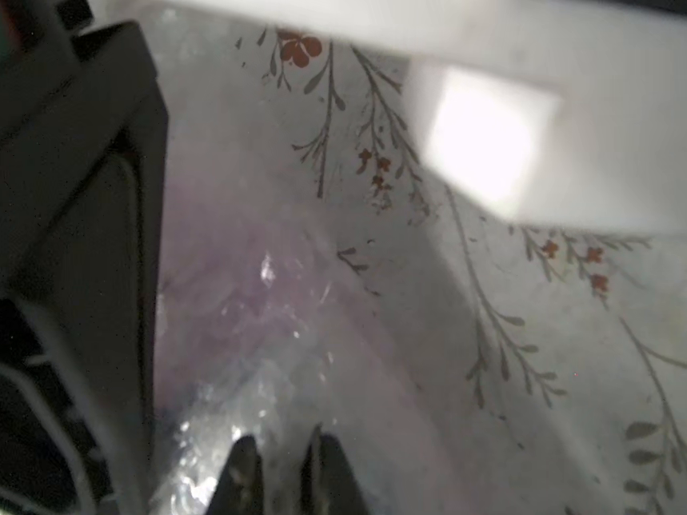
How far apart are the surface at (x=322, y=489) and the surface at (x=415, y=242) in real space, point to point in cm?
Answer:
8.2 centimeters
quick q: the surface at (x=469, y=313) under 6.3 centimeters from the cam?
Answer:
no
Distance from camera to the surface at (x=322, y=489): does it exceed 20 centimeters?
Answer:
no
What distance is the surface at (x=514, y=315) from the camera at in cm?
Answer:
14.7 centimeters
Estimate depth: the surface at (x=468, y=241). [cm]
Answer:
15.1 centimeters
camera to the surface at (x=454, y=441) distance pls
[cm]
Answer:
15.1 centimeters
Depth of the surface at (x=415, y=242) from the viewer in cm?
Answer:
15.5 centimeters
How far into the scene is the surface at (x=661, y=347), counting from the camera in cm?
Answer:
13.8 centimeters
